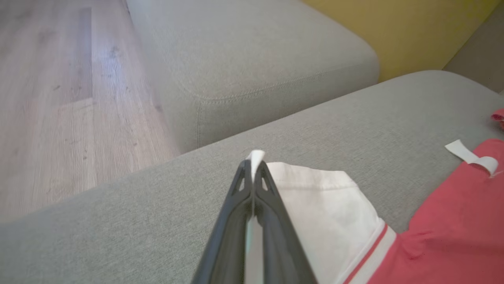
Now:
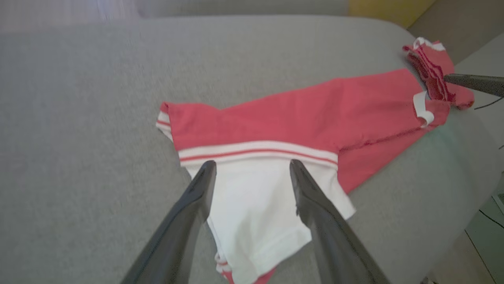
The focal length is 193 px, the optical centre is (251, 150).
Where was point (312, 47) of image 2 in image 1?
[386, 160]
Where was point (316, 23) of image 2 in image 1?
[370, 112]
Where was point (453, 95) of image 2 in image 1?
out of view
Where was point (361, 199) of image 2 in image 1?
out of view
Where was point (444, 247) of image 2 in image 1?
out of view
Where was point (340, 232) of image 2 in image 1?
on the gripper
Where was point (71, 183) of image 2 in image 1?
out of view
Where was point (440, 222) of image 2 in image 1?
out of view
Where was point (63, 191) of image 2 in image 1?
out of view
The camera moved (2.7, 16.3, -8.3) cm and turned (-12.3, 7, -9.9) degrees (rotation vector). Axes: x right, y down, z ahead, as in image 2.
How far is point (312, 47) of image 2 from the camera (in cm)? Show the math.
Match in image 1: (386, 160)
Lens distortion: small
Without the rotation = (386, 160) rotated by (12.3, -7, 9.9) degrees = (354, 139)
Parallax in y = 139 - 47 = 92 px
Pixels from centre = 139 - 150 = -11 px
Depth = (focal length × move down - pixels from centre × move ahead) / parallax = (193 × 16.3 - (-11) × (-8.3)) / 92 = (3145.9 - 91.3) / 92 = 3054.6 / 92 = 33.2 cm
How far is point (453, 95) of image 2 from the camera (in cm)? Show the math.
Match in image 1: out of view, so can't triangulate
Depth ≈ 34.8 cm
